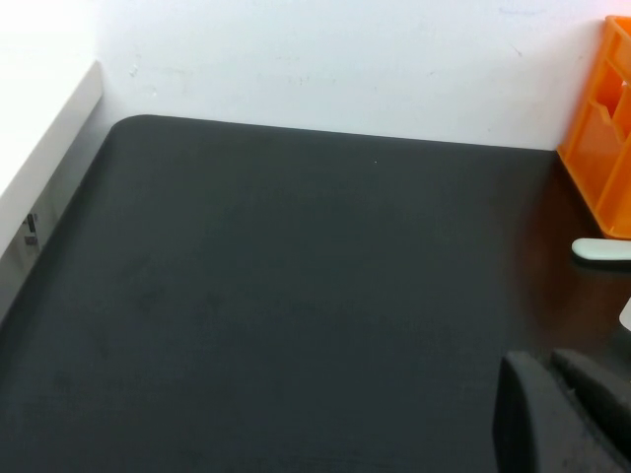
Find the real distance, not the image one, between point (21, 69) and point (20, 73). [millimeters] Approx. 8mm
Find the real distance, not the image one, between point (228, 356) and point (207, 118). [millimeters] Approx. 286mm
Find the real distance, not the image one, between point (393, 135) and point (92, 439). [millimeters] Approx. 377mm
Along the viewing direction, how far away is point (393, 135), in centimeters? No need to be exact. Approx. 56cm
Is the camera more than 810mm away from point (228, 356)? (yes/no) No
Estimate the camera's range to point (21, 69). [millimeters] Approx. 514mm
